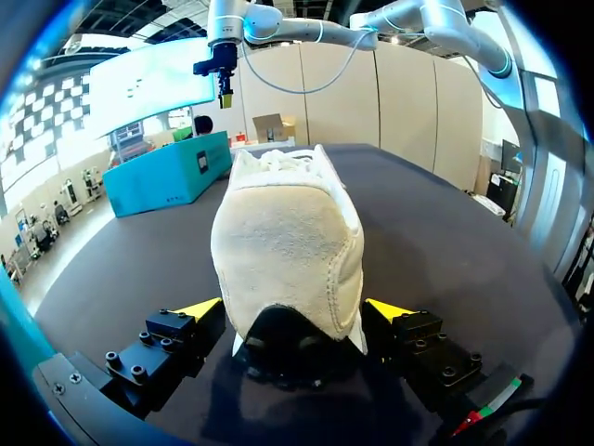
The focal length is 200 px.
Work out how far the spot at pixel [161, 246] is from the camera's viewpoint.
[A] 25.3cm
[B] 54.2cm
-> [A] 25.3cm
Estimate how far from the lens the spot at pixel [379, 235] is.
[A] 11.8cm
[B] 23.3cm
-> [B] 23.3cm
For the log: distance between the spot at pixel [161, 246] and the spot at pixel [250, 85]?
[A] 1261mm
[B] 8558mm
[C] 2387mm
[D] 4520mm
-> [C] 2387mm
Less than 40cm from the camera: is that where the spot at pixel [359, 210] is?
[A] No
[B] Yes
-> [B] Yes
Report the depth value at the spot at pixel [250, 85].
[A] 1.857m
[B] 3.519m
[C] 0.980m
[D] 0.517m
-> [A] 1.857m
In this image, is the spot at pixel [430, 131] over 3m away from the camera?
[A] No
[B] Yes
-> [A] No
